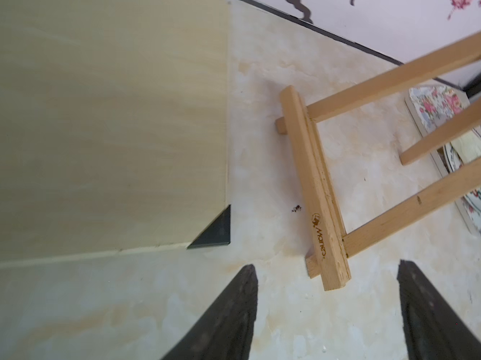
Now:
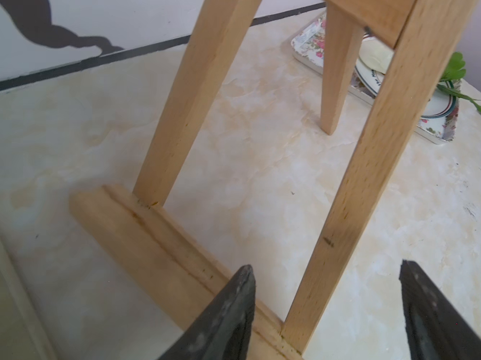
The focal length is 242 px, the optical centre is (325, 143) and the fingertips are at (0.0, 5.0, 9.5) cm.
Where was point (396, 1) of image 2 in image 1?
out of view
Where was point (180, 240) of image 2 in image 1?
[321, 147]
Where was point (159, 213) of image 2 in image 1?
[314, 125]
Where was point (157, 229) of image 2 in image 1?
[314, 133]
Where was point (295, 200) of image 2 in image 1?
[364, 185]
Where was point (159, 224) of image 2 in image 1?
[315, 131]
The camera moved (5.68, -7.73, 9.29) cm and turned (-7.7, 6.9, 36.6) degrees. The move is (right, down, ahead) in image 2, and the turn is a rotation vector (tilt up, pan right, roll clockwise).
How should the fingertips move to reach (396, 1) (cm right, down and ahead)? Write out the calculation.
Match in image 1: out of view, so can't triangulate
Depth: about 8.6 cm
Right of the camera: about 2.5 cm
Down from the camera: about -4.7 cm
Offset = (right, down, depth) - fingertips = (2.5, -4.7, 8.6) - (0.0, 5.0, 9.5) = (2.5, -9.7, -0.9) cm
Would the fingertips close on that exact spot? no
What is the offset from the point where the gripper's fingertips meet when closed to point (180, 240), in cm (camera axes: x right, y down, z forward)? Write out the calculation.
Match in image 1: (321, 147)
Lens distortion: small
Corrected for the turn = (321, 147) rotated by (7.7, -6.9, -36.6) degrees = (287, 127)
Parallax in y = 127 - 240 = -113 px
Pixels from centre = 127 - 143 = -16 px
Depth = (focal length * move down - pixels from centre * move ahead) / parallax = (242 * (-7.73) - (-16) * 9.29) / (-113) = (-1870.66 - (-148.64)) / (-113) = -1722.02 / (-113) = 15.2 cm
Right of the camera: about -9.1 cm
Down from the camera: about 5.7 cm
Offset = (right, down, depth) - fingertips = (-9.1, 5.7, 15.2) - (0.0, 5.0, 9.5) = (-9.1, 0.7, 5.7) cm
Would the fingertips close on that exact spot? no
